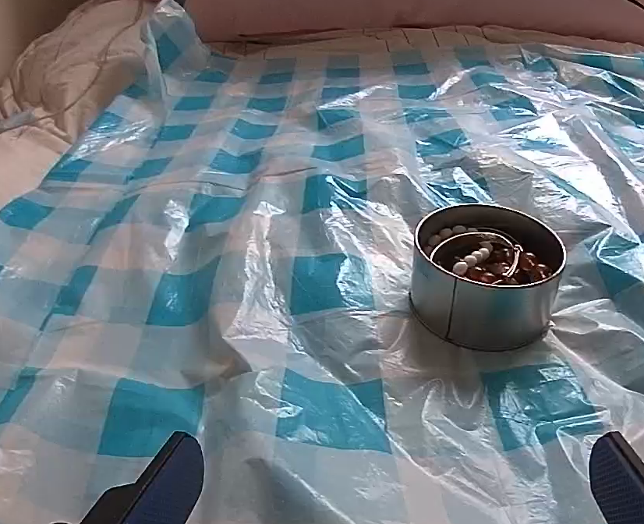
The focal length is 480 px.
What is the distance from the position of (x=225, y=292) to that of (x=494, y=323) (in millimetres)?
173

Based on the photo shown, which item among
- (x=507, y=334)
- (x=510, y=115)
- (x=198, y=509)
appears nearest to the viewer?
(x=198, y=509)

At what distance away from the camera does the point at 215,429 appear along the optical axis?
230 mm

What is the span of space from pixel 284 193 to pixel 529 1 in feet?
2.381

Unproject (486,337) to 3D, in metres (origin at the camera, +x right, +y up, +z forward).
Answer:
(0.098, -0.044, 0.273)

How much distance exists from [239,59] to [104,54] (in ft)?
0.855

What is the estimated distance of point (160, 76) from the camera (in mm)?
655

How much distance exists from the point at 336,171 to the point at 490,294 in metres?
0.232

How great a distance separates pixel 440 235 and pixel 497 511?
19.7cm

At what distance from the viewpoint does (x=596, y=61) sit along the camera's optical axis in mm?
688

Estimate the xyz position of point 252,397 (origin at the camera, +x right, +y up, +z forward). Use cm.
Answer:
(-3.6, -6.7, 23.6)

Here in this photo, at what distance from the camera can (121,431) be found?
23.6 cm

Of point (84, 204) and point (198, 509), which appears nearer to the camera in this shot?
point (198, 509)

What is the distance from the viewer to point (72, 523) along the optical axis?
7.43 inches

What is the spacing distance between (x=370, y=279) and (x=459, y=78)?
48.2 centimetres

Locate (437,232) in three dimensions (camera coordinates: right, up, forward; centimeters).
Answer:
(8.0, 2.1, 32.9)

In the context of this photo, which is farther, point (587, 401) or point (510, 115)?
point (510, 115)

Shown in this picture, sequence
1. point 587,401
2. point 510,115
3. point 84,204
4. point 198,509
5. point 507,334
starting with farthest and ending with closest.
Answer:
point 510,115 → point 84,204 → point 507,334 → point 587,401 → point 198,509

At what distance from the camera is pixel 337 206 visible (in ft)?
1.293

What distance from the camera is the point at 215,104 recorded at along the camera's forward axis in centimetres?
68.4

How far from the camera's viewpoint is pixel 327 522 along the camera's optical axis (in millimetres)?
169

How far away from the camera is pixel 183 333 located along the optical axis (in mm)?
312

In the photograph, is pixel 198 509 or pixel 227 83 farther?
pixel 227 83
